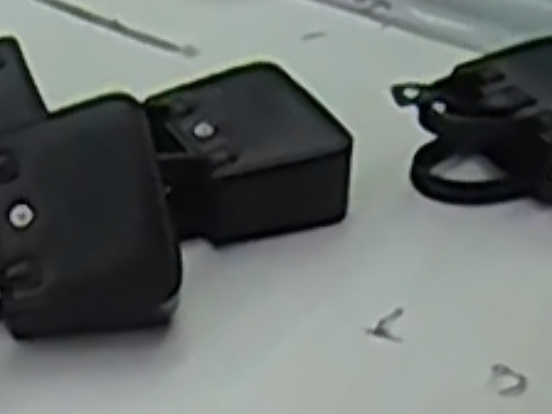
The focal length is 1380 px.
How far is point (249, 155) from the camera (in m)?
0.537
